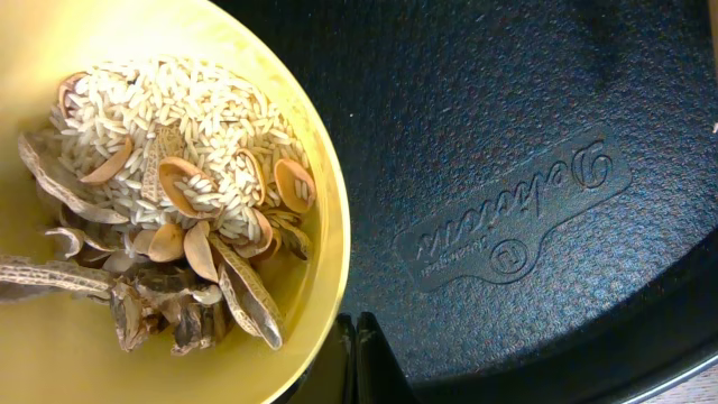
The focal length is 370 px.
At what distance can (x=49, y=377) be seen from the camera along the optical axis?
0.102 metres

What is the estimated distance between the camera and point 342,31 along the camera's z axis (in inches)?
4.71

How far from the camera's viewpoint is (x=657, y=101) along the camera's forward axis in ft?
0.398

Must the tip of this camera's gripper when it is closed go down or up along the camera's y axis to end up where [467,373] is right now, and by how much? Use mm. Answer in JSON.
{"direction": "down", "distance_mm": 35}

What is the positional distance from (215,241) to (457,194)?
0.271 feet

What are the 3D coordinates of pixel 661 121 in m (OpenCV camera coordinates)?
(0.102, -0.028, 0.123)

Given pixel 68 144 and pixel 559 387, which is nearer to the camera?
pixel 68 144

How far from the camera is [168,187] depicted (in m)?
0.109

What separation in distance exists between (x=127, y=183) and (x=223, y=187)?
0.028 meters

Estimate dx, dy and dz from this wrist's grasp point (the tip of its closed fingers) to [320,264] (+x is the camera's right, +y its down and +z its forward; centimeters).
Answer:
(-1.1, -1.6, 1.3)

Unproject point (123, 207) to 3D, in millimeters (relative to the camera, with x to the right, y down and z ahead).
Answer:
(-72, 1, 110)

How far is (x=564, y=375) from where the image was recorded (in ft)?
0.453

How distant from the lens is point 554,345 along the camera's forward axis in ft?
0.467

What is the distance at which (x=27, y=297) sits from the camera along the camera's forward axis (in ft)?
0.349

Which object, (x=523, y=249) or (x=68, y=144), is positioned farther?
(x=523, y=249)

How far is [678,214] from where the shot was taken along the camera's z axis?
0.130 m

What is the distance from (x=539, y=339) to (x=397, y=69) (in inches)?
4.57

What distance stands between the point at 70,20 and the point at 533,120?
0.460 ft

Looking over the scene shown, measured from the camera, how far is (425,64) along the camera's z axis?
0.121 m

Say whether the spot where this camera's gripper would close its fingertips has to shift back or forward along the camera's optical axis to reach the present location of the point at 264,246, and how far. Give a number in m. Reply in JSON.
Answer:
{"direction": "forward", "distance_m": 0.019}

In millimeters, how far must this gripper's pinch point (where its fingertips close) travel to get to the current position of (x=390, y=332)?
53

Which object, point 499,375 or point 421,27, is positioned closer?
point 421,27

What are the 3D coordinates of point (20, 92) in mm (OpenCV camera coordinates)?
(-98, -32, 105)

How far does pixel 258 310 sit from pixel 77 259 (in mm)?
58

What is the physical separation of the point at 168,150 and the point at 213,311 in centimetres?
5.1
